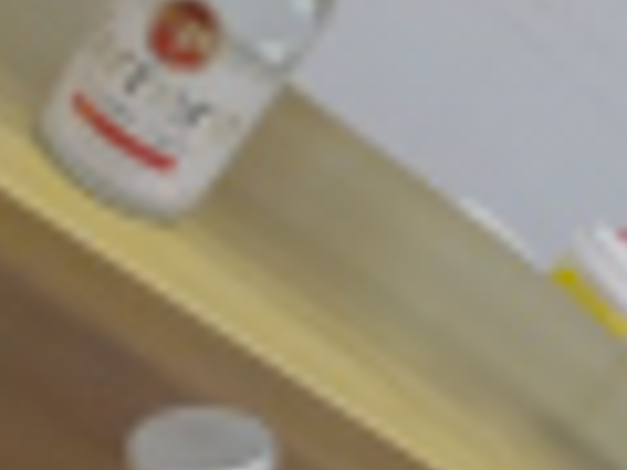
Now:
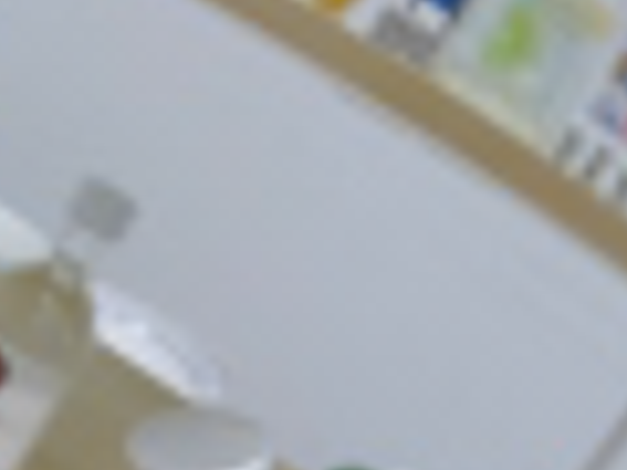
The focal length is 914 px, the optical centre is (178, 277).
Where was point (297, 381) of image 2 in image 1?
hidden
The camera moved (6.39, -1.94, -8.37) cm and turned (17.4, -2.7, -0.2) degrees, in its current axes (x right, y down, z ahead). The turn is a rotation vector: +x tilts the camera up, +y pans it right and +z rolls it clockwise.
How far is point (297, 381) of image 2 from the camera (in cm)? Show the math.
Match in image 1: hidden, so can't triangulate
Depth by eye ≈ 213.3 cm
